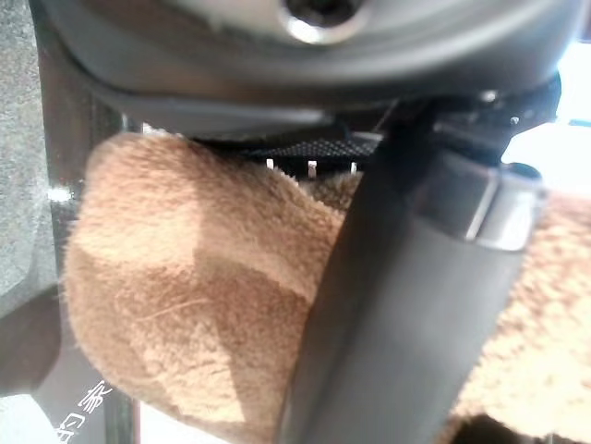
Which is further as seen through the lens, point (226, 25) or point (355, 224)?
point (355, 224)

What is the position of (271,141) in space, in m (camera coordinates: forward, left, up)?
(0.068, 0.009, 0.023)

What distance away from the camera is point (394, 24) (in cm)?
4.0

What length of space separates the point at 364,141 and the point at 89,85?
0.059 m

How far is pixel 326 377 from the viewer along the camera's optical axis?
2.61 inches

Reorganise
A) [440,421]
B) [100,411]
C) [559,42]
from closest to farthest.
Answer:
[559,42] → [440,421] → [100,411]

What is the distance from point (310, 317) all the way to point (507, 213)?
50 mm

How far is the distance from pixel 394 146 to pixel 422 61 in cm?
1.7

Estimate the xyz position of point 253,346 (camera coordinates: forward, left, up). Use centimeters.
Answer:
(7.8, 1.5, -3.1)

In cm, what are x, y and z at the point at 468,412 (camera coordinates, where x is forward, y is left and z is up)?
(7.9, -4.5, -5.0)

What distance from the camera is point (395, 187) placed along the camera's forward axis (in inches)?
2.27

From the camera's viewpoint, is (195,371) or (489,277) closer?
(489,277)

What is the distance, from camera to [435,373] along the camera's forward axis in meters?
0.061

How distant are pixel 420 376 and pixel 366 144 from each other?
0.180ft

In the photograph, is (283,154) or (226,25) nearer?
(226,25)

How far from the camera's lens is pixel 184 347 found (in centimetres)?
7.9

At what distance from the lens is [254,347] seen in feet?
0.257

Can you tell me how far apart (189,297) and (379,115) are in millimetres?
66

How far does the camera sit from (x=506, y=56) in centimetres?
4.2

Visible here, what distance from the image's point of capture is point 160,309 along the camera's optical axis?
7.8 centimetres

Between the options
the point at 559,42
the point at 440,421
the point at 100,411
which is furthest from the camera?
the point at 100,411

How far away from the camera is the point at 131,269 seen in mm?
77

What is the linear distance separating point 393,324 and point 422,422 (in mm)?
24
